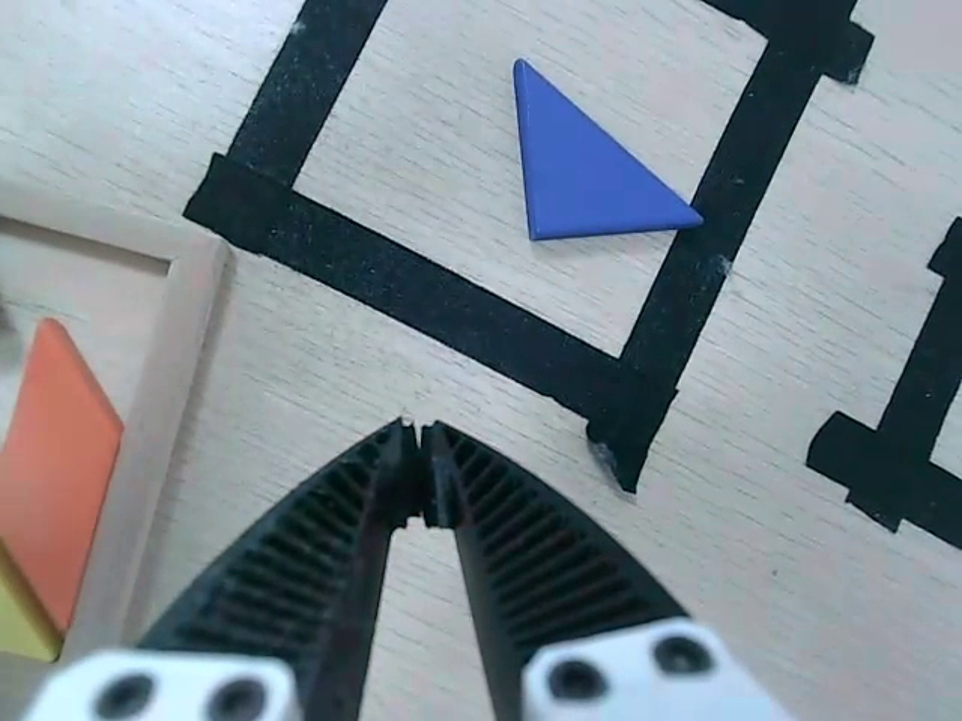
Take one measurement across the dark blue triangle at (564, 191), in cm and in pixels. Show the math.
Actual span ~ 3.4 cm
Edges: (529, 232), (612, 137)
Apparent span = sqrt((612 - 529)**2 + (232 - 137)**2) = 126 px
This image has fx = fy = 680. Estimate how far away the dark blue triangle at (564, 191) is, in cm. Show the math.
Depth = focal length * actual span / apparent span = 680 * 3.4 / 126 = 18.3 cm
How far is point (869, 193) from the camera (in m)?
0.200
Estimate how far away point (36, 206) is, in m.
0.172
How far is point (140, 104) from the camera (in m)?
0.177
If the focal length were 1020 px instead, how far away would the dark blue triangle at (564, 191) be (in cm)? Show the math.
Depth = focal length * actual span / apparent span = 1020 * 3.4 / 126 = 27.5 cm
